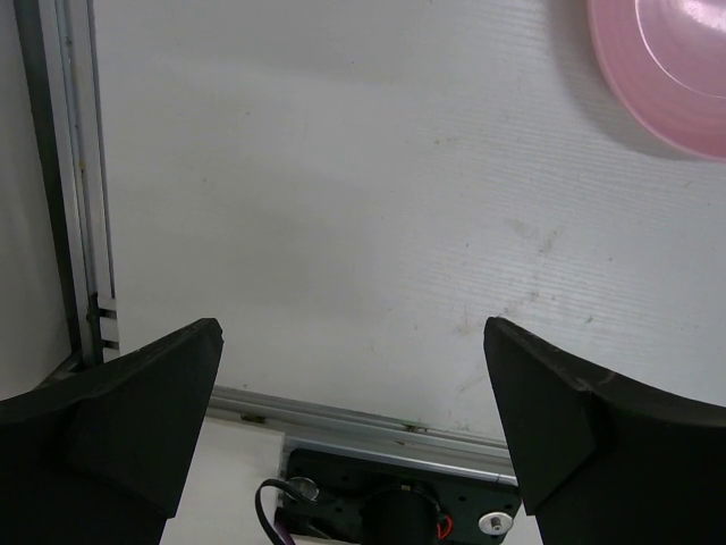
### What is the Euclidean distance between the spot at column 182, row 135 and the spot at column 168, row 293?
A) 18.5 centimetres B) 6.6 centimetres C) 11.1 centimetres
C

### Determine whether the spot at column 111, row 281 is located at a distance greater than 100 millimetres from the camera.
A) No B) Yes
B

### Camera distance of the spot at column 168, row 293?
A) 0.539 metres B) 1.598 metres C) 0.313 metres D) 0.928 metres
C

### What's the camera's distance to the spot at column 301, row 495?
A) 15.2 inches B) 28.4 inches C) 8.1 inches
A

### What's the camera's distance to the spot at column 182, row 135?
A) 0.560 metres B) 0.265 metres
B

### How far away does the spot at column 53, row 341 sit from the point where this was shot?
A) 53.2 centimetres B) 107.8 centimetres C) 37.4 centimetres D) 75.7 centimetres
C

